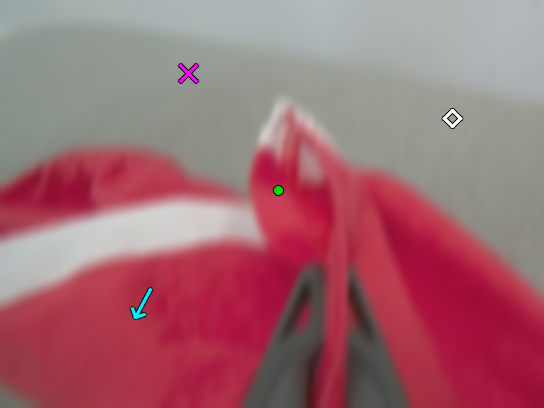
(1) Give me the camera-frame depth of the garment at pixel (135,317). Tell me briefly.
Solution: The depth is 4.8 inches.
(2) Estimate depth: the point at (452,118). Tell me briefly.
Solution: Looks like 10.3 inches.
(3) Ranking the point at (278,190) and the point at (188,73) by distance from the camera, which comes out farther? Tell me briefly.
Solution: Farther: the point at (188,73)
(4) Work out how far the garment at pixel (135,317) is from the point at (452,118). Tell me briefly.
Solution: Around 9.0 inches.
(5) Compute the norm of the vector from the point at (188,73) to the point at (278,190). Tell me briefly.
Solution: Somewhere around 9.3 inches.
